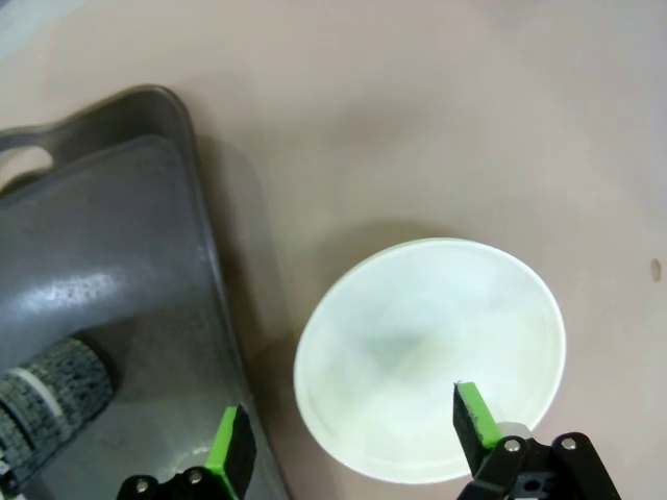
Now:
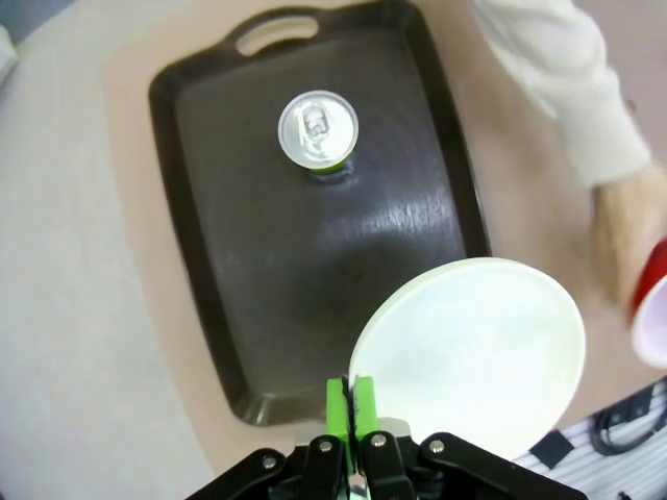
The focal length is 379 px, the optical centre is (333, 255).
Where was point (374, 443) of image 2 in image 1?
on the gripper
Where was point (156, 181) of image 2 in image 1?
out of view
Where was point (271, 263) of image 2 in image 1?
[65, 460]
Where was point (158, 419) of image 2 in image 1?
out of view
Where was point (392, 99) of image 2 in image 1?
[157, 290]
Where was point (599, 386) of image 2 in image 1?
out of view
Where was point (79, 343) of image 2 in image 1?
out of view
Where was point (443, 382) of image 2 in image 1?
out of view
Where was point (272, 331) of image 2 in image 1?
out of view
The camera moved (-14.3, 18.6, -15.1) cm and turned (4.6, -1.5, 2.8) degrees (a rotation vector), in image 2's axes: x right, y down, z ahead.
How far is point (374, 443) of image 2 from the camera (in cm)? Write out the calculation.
In image 1: it moves with the camera, so can't triangulate
Depth by eye ~ 9.6 cm
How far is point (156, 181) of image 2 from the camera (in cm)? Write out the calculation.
In image 1: out of view, so can't triangulate
Depth by eye ~ 36.5 cm
